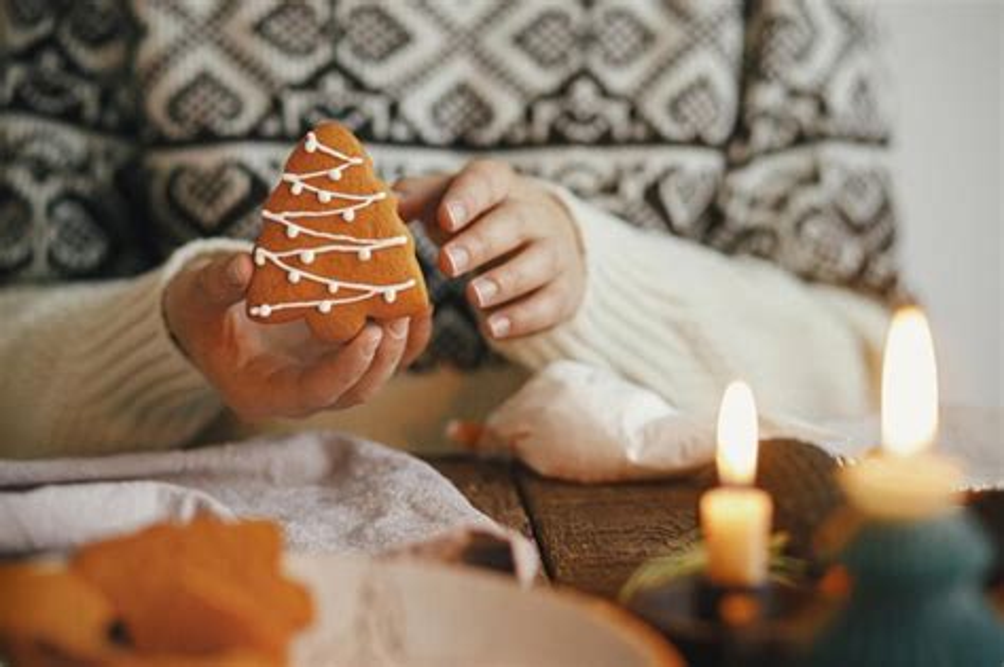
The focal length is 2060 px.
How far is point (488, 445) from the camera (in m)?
1.09
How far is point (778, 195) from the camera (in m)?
1.34
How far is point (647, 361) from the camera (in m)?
1.19
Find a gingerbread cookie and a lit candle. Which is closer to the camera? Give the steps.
Gingerbread cookie: at (333, 244), depth ≈ 94.9 cm
Lit candle: at (905, 433), depth ≈ 68.1 cm
Compare the depths: 68.1 < 94.9
Closer to the camera: lit candle
